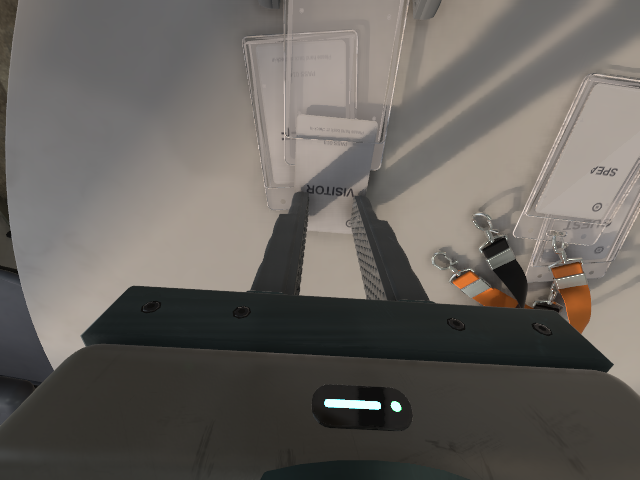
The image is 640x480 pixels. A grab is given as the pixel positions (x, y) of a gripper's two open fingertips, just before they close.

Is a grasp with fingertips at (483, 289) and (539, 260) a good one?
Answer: Yes

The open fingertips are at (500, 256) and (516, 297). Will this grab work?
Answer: Yes

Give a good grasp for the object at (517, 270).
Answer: [[491, 295], [507, 218]]

